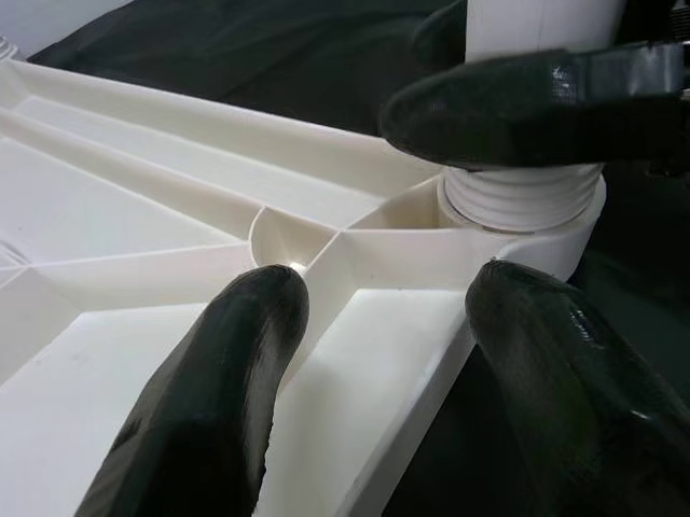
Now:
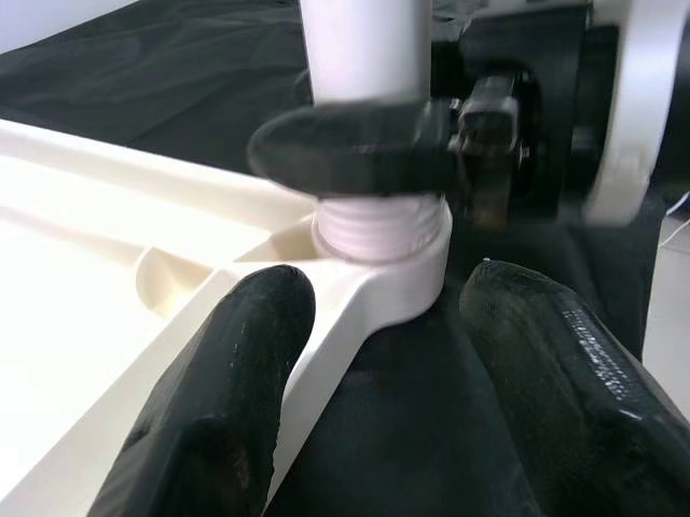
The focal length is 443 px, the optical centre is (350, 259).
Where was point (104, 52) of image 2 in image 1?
[191, 9]
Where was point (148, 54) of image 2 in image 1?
[234, 9]
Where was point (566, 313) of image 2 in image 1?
on the gripper
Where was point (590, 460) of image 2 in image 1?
on the gripper
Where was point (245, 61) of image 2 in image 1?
[333, 11]
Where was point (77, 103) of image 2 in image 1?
[169, 61]
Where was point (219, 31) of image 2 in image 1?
out of view
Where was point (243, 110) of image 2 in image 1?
[335, 61]
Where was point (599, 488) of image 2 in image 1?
on the gripper
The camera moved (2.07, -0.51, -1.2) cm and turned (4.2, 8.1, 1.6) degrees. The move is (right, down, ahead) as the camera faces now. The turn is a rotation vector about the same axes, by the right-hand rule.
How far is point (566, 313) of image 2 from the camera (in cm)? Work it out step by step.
In image 1: it moves with the camera, so can't triangulate
Depth by eye ≈ 6.8 cm
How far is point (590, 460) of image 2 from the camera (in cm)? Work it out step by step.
In image 1: it moves with the camera, so can't triangulate
Depth by eye ≈ 5.9 cm
